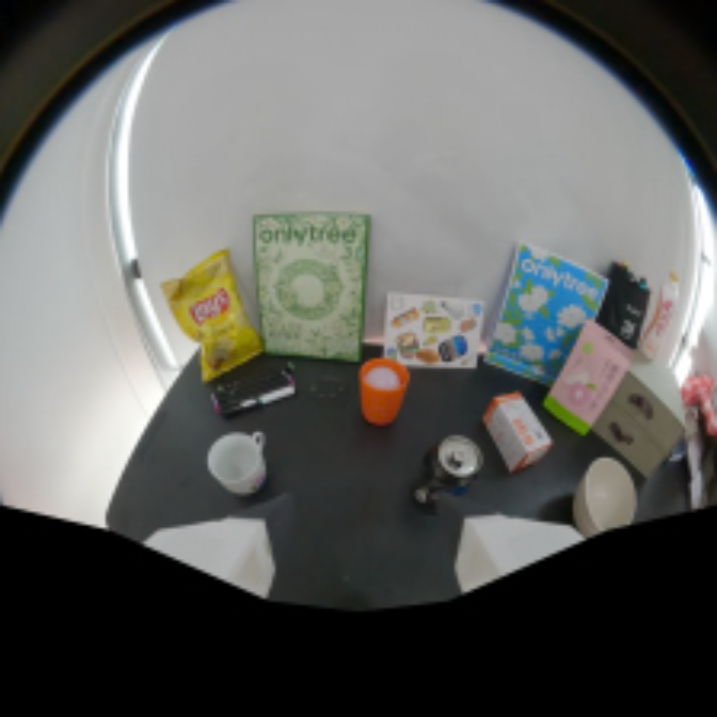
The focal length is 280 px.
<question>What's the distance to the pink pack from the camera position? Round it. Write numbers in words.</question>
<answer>thirty-nine centimetres</answer>
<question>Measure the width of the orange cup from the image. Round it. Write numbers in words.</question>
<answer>six centimetres</answer>
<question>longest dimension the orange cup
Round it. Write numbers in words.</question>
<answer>ten centimetres</answer>
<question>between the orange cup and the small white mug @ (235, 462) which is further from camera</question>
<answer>the orange cup</answer>
